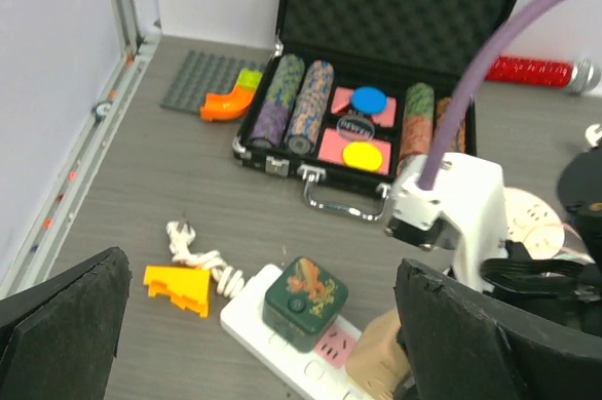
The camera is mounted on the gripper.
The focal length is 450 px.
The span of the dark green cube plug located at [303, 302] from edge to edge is 2.3 inches.
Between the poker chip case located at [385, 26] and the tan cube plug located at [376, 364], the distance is 18.7 inches.
